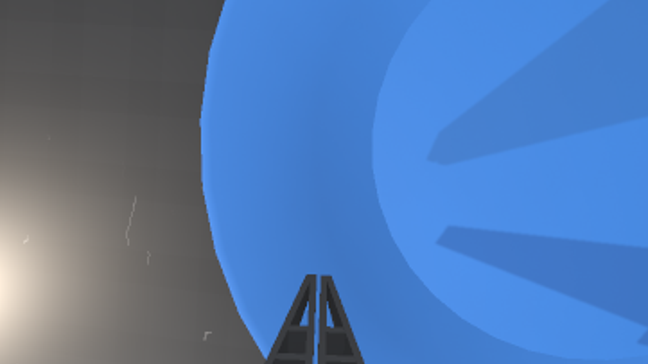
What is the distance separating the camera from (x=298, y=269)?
0.18 metres

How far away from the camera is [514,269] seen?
182 millimetres

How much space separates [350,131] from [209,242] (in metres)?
0.06

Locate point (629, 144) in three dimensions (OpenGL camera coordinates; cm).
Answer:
(8.4, 1.0, -17.6)

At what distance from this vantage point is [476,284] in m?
0.18

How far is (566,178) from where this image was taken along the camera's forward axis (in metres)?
0.18

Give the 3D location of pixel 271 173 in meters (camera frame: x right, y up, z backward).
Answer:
(-0.015, 0.002, -0.180)

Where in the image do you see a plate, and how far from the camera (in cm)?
(575,182), 17.8 cm

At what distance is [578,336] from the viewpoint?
180 millimetres

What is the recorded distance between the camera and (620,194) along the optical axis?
0.580 feet

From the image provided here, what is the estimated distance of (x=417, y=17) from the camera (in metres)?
0.18

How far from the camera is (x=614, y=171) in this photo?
0.579 feet
